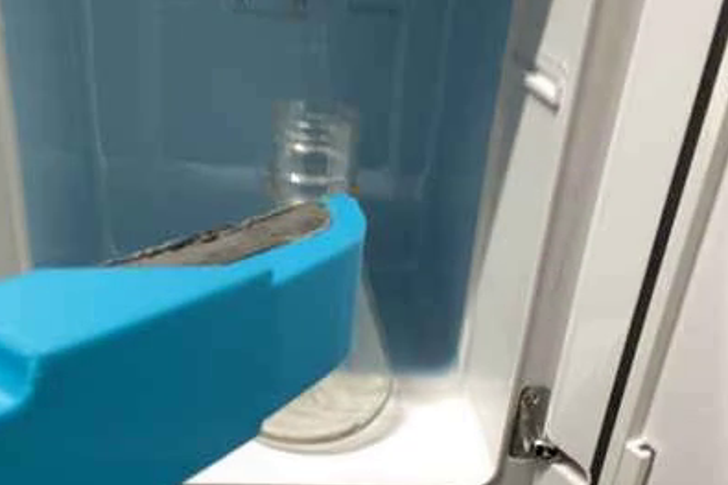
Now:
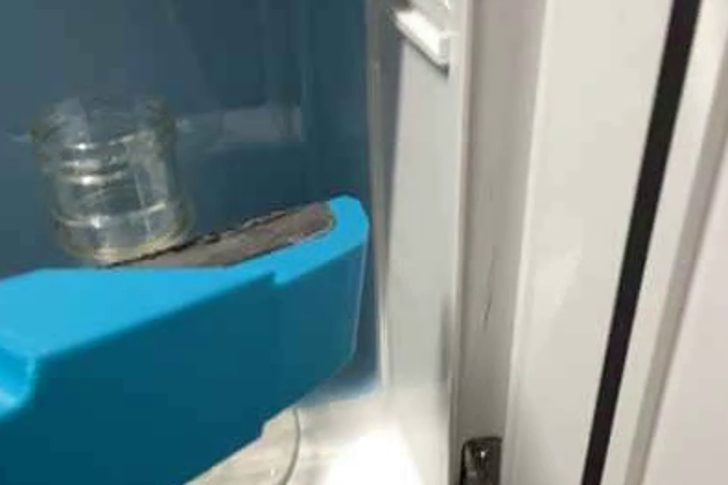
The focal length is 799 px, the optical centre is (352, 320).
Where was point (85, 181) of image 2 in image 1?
[298, 148]
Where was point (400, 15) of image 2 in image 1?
[528, 77]
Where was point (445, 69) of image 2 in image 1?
[556, 107]
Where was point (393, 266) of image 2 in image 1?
[487, 264]
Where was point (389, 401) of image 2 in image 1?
[463, 378]
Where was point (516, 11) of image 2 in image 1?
[607, 75]
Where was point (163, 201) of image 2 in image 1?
[344, 176]
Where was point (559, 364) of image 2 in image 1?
[603, 318]
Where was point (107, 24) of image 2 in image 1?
[295, 73]
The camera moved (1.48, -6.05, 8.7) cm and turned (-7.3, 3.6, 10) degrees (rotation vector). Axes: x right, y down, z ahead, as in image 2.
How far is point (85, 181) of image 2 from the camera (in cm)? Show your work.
Same point in image 1: (298, 148)
Lens distortion: small
Corrected for the turn = (298, 148) rotated by (7.3, -3.6, -10) degrees = (205, 54)
Disparity in y = 54 − 181 = -127 px
Pixels from centre = 54 − 320 = -266 px
Depth = (focal length × move down − pixels from centre × move ahead) / disparity = (799 × (-6.05) − (-266) × 8.7) / (-127) = (-4833.95 − (-2314.2)) / (-127) = -2519.75 / (-127) = 19.8 cm
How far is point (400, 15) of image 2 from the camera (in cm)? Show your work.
Same point in image 1: (528, 77)
Lens distortion: small
Corrected for the turn = (528, 77) rotated by (7.3, -3.6, -10) degrees = (428, -60)
Disparity in y = -60 − 15 = -75 px
Pixels from centre = -60 − 320 = -380 px
Depth = (focal length × move down − pixels from centre × move ahead) / disparity = (799 × (-6.05) − (-380) × 8.7) / (-75) = (-4833.95 − (-3306)) / (-75) = -1527.95 / (-75) = 20.4 cm
